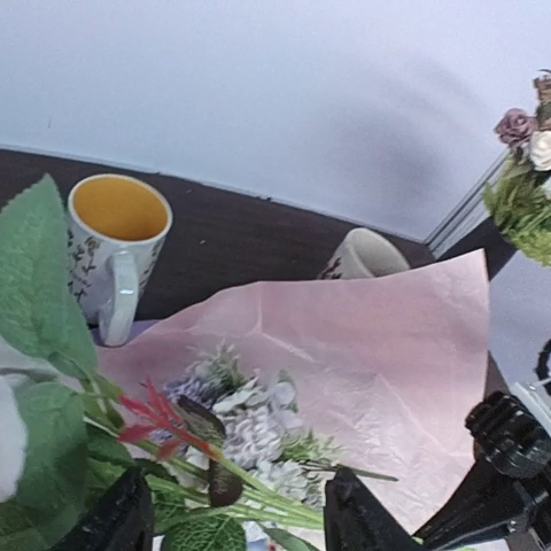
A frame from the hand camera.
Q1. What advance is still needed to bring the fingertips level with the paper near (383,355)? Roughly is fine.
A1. 0.29 m

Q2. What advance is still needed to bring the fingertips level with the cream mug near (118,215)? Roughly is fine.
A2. 0.28 m

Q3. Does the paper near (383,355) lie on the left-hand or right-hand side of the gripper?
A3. Right

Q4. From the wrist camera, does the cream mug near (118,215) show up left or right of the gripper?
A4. Left

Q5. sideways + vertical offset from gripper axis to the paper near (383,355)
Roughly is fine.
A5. Right 0.17 m, down 0.16 m

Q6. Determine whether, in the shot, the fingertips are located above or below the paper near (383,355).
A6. Below

